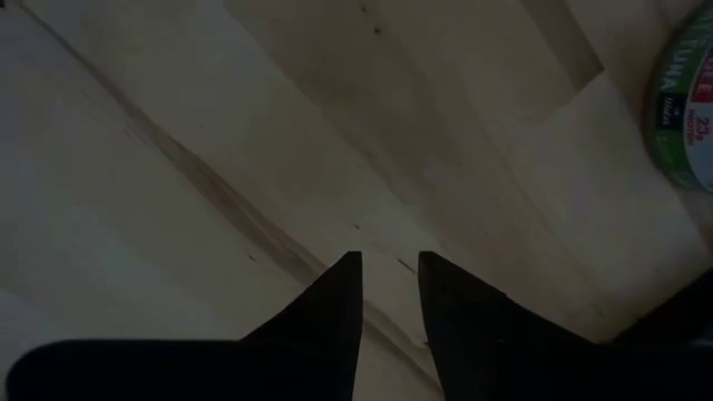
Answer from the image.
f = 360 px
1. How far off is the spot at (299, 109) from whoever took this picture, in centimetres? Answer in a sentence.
In this image, the depth of the spot at (299, 109) is roughly 12.8 cm.
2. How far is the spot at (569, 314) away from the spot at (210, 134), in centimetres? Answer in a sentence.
A straight line from the spot at (569, 314) to the spot at (210, 134) would be 17.1 cm long.
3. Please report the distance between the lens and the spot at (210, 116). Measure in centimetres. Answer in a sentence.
Seen from the camera, the spot at (210, 116) lies at a depth of 12.6 cm.
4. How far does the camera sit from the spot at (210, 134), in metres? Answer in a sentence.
The spot at (210, 134) appears at a camera distance of 0.128 m.
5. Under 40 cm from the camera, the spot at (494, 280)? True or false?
True.
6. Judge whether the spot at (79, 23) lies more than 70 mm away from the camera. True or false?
True.
